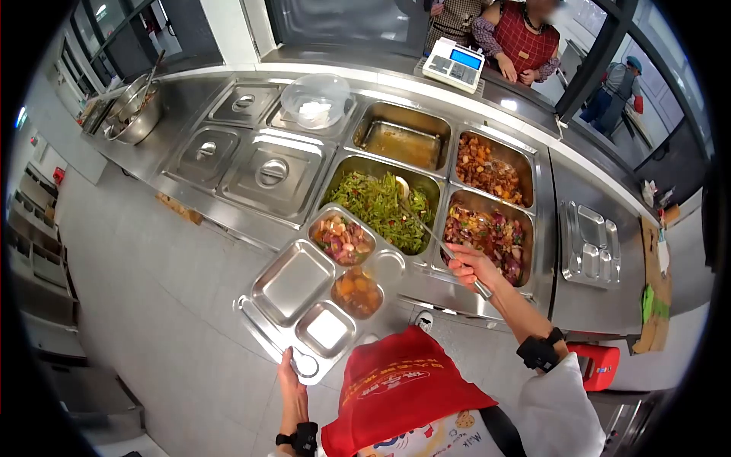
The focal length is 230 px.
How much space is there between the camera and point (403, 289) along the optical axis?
1.746ft

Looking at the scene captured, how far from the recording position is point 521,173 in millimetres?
762

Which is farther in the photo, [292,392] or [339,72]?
[339,72]

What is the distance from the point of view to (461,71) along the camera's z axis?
2.189 feet

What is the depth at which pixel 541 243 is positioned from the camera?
0.584 meters

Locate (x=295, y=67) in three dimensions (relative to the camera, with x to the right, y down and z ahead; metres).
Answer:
(-0.309, -0.660, 0.866)

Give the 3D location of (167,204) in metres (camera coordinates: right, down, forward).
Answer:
(-1.521, -0.085, 1.338)

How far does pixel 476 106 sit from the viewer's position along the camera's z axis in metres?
0.788

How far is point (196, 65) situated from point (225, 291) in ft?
5.043

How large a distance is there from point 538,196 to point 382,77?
28.95 inches

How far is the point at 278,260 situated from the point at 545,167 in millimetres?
970

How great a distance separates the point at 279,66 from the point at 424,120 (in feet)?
2.340

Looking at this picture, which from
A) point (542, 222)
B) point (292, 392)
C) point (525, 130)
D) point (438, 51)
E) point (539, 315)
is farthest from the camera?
point (525, 130)

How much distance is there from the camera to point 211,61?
2.952ft

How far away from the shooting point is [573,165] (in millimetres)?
678

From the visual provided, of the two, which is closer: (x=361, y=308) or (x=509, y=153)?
(x=361, y=308)

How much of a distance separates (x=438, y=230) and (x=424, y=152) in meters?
0.350

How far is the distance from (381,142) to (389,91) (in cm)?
21.8

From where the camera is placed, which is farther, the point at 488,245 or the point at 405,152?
the point at 405,152

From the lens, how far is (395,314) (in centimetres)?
119.6

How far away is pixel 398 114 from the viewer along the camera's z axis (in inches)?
31.34

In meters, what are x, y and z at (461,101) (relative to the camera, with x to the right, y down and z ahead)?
(0.384, -0.450, 0.790)

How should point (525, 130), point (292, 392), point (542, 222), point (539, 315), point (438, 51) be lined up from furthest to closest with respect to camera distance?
point (525, 130) → point (438, 51) → point (542, 222) → point (292, 392) → point (539, 315)
